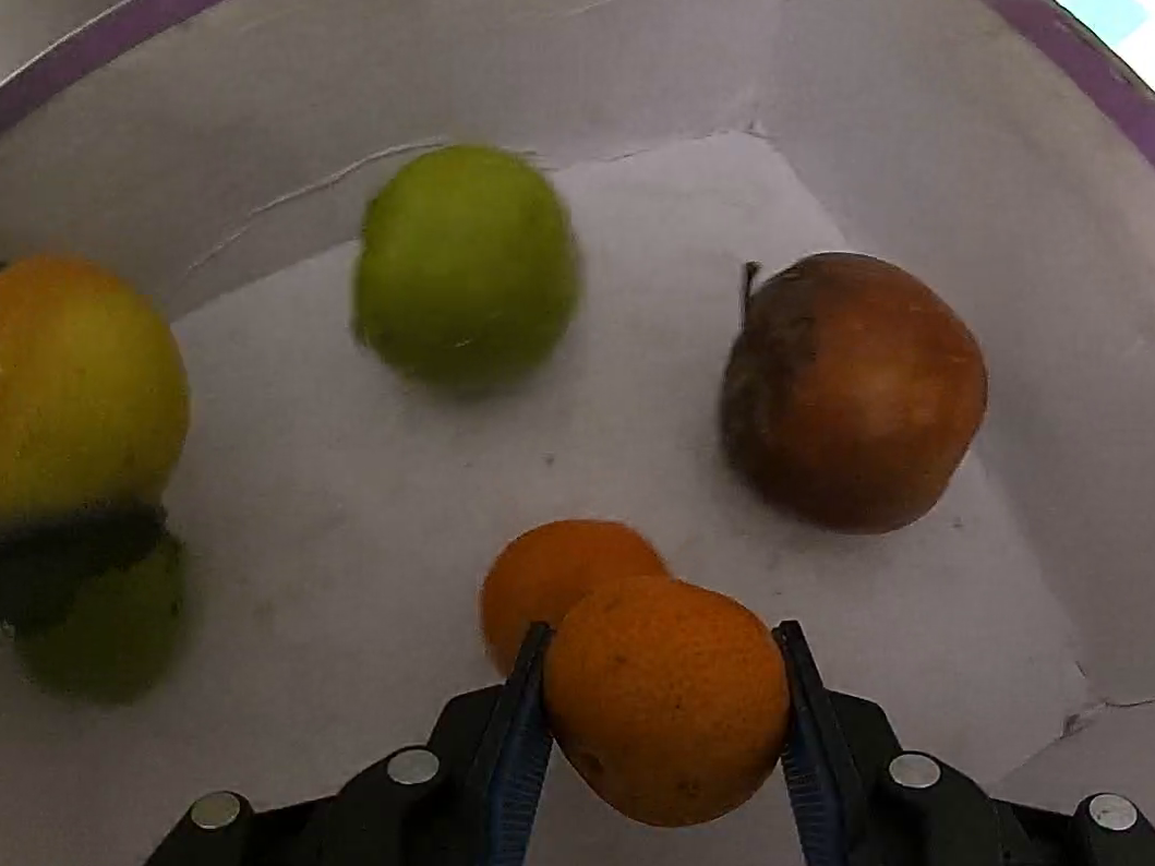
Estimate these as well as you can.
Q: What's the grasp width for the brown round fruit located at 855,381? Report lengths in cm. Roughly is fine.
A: 6
